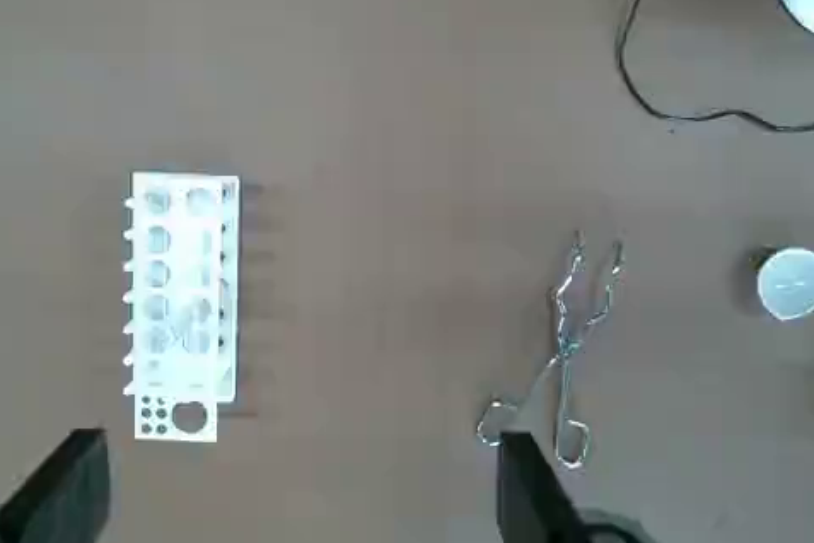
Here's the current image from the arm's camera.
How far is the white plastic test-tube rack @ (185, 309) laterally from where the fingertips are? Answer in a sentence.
The off-center distance of the white plastic test-tube rack @ (185, 309) from the gripper centerline is 0.128m left.
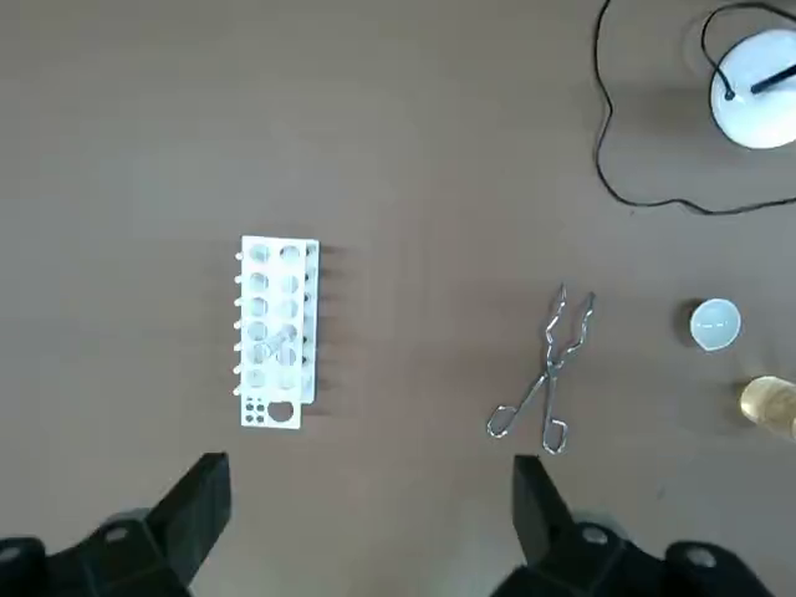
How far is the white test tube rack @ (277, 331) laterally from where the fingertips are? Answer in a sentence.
The off-center distance of the white test tube rack @ (277, 331) from the gripper centerline is 0.137m left.
